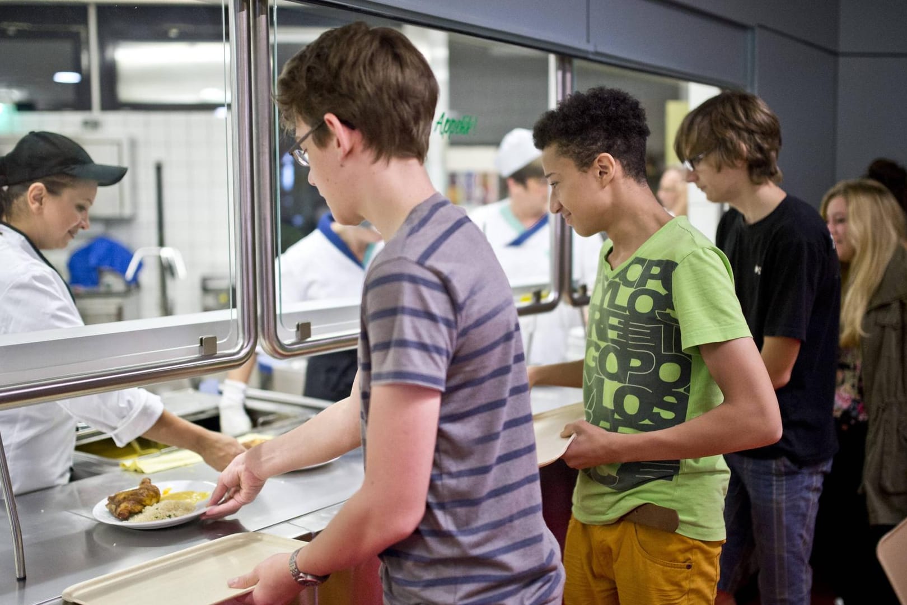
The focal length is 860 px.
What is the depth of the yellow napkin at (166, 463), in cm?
200.2
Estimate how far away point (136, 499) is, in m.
1.58
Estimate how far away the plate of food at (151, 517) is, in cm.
156.9
